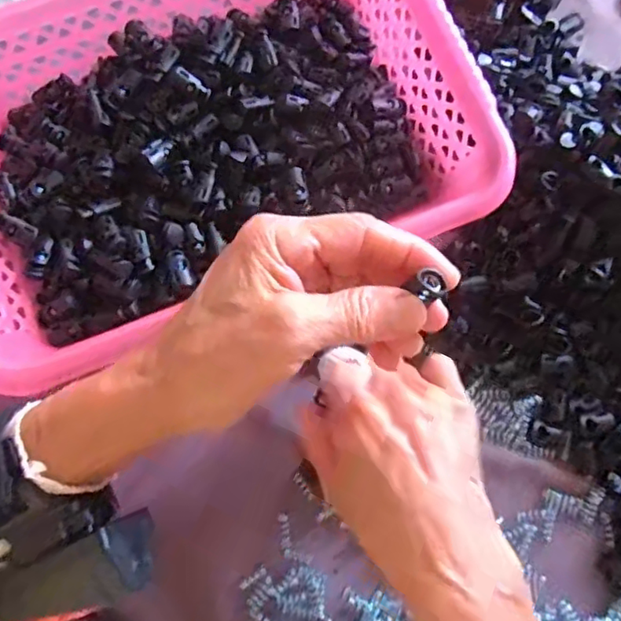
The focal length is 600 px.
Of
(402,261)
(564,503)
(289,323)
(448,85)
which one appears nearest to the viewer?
(289,323)

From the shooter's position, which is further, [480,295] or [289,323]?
[480,295]

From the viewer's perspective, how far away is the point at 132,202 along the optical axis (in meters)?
0.360

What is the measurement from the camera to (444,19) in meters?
0.330

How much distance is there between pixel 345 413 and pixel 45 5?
0.289 m

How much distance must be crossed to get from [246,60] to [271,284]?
20.0 centimetres

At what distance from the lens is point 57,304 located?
0.352 meters

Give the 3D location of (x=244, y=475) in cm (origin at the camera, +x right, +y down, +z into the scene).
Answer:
(-3.9, 9.2, 37.2)

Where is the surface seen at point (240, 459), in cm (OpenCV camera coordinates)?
(-4.2, 8.3, 37.2)

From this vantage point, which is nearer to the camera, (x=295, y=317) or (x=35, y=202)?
(x=295, y=317)

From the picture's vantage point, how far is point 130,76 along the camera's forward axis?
35.4 centimetres

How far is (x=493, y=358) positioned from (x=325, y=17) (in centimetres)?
25.0

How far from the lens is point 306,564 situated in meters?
0.370

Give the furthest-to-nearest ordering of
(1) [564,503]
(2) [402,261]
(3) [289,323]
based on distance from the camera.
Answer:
(1) [564,503] → (2) [402,261] → (3) [289,323]

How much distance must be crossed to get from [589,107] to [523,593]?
28.1cm

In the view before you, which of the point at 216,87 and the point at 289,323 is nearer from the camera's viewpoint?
the point at 289,323

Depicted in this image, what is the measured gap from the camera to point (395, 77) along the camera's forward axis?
0.379 meters

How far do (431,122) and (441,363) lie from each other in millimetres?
147

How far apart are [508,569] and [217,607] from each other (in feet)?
0.536

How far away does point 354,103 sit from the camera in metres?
0.366

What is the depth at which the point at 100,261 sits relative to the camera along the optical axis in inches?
13.72

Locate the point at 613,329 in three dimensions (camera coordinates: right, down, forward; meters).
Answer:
(0.174, 0.009, 0.361)

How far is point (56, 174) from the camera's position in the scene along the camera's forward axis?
13.96 inches
